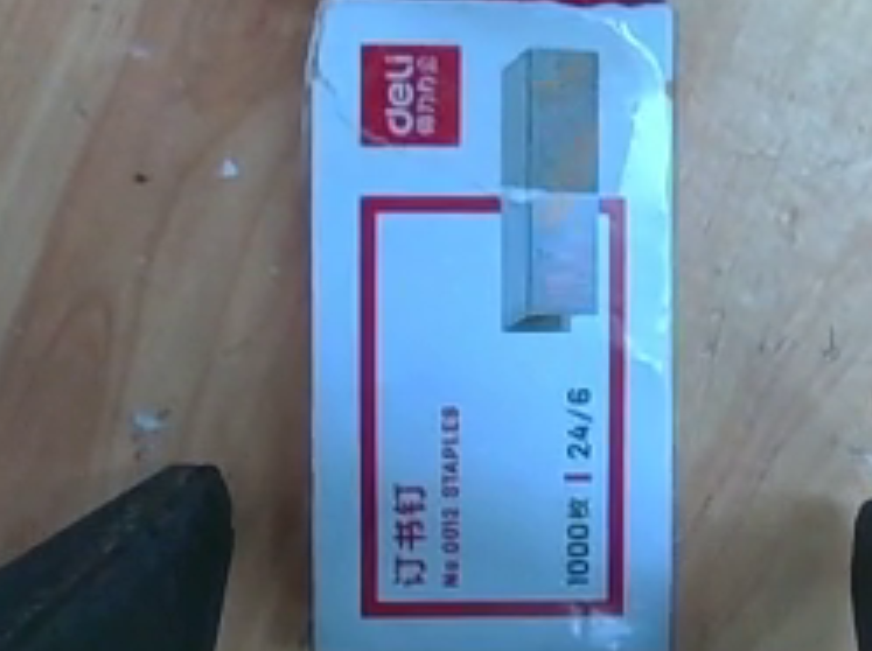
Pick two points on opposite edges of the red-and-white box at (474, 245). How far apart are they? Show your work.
Physical size ≈ 3.6 cm
Opposite edges: (313, 245), (670, 245)
Apparent size = 670 - 313 = 357 px
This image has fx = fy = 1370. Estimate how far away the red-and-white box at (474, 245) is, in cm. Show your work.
Distance from the camera = focal length × physical size / apparent size = 1370 × 3.6 / 357 = 13.8 cm
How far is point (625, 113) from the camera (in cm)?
13.8
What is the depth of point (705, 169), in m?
0.155
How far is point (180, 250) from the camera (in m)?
0.152
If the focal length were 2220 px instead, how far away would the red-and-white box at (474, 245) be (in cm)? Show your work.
Distance from the camera = focal length × physical size / apparent size = 2220 × 3.6 / 357 = 22.4 cm
